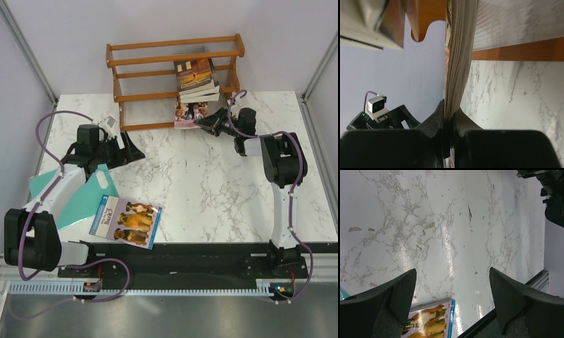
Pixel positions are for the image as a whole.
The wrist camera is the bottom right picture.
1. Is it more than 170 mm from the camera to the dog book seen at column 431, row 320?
Yep.
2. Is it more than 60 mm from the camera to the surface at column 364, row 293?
Yep.
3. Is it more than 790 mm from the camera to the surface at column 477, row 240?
Nope.
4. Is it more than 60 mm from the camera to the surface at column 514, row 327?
Yep.
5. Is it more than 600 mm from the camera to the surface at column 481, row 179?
Nope.
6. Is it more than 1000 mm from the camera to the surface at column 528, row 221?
Nope.
